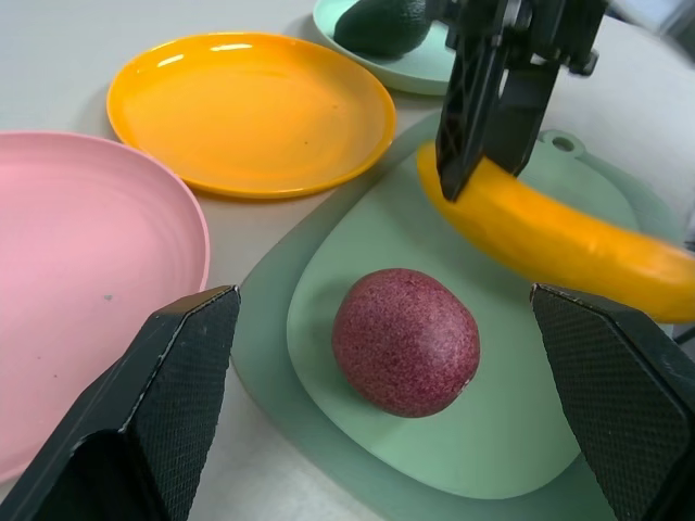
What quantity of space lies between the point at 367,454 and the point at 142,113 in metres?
0.258

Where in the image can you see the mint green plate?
[419,73]

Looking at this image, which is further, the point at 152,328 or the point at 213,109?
the point at 213,109

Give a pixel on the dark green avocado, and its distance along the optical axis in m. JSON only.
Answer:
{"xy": [382, 25], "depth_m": 0.364}

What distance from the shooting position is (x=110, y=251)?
0.711ft

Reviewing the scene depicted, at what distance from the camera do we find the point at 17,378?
173 mm

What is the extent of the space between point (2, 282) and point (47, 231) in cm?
3.4

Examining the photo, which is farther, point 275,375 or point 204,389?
point 275,375

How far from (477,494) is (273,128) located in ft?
0.838

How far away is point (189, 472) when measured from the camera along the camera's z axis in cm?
7.3

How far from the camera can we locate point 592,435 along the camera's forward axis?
0.252 ft

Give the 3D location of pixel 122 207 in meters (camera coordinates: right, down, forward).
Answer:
(-0.124, -0.031, 0.233)

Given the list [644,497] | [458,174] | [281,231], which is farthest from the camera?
[281,231]

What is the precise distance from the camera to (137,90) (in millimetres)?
295

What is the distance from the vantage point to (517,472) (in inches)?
6.84

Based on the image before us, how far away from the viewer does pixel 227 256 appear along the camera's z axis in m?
0.229

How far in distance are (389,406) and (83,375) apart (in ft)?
0.417

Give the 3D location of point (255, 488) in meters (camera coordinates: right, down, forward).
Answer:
(-0.035, 0.086, 0.162)

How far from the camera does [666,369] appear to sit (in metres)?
0.061
